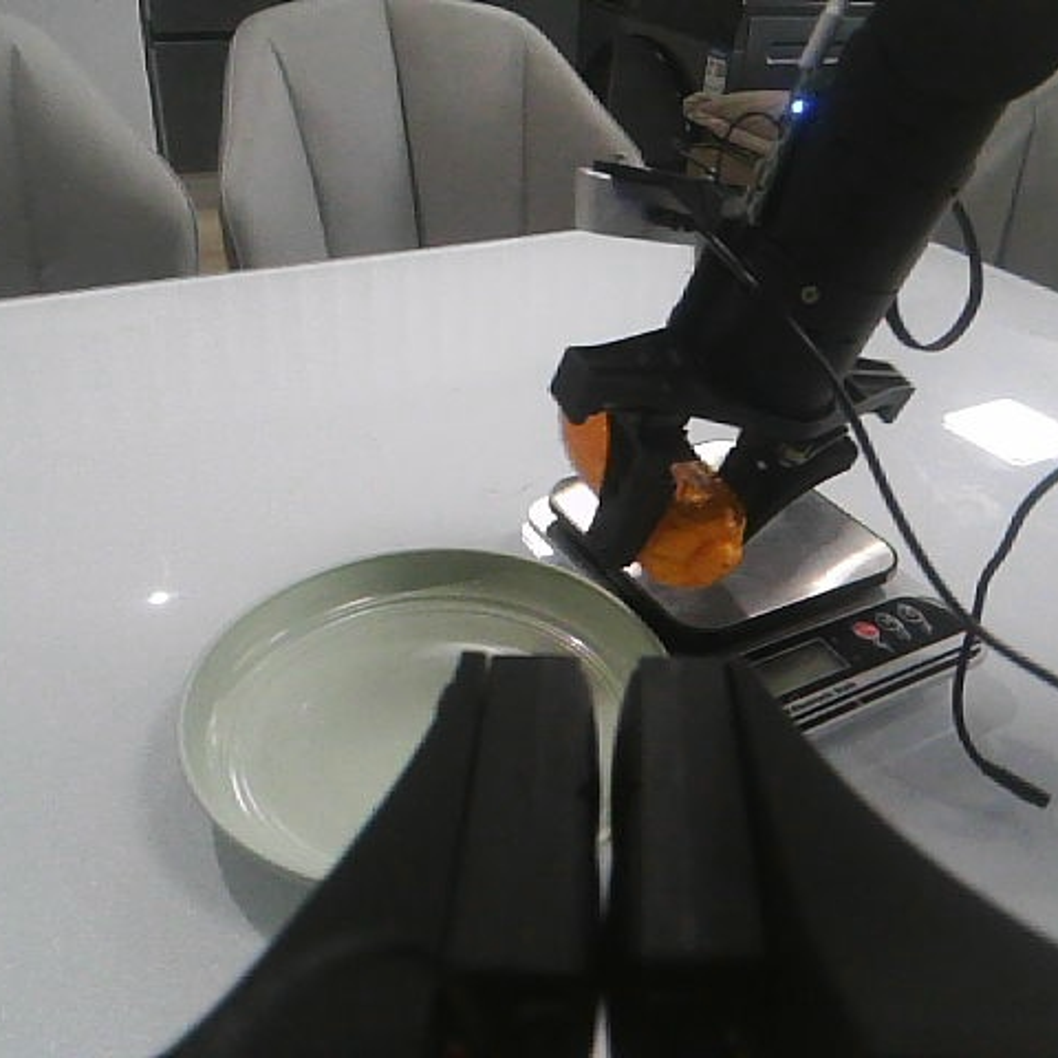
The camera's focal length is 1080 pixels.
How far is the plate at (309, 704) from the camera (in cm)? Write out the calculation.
Real size ≈ 19.4 cm
Opposite edges: (185, 773), (632, 613)
Size in pixels = √((632 − 185)² + (773 − 613)²) = 475 px
Depth = focal length × real size ÷ size in pixels = 1080 × 19.4 ÷ 475 = 44.1 cm
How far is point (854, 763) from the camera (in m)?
0.460
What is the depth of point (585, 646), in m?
0.492
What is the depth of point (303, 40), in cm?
115.7
